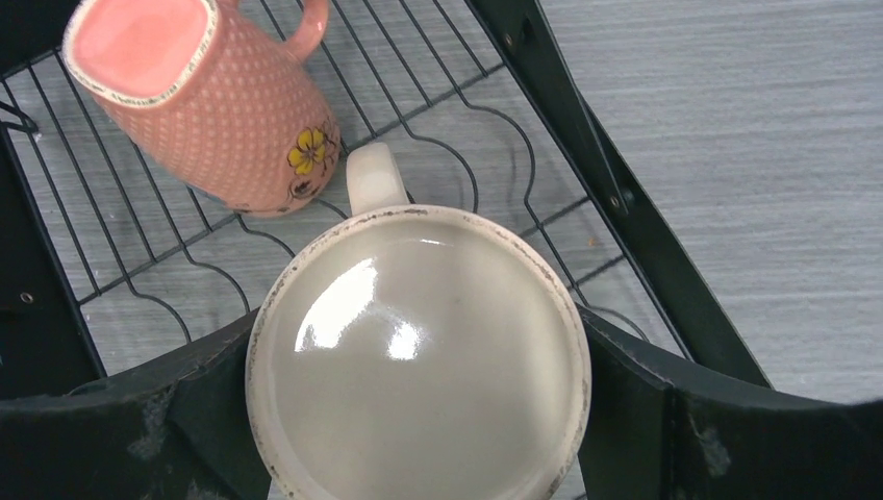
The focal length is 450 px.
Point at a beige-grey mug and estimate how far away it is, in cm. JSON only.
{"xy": [418, 374], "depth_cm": 9.7}
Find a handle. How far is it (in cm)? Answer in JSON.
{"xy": [302, 42], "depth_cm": 23.0}
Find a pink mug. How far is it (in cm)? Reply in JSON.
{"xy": [200, 85], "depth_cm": 15.1}
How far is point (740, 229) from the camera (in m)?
0.257
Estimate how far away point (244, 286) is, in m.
0.266
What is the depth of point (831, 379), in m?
0.244
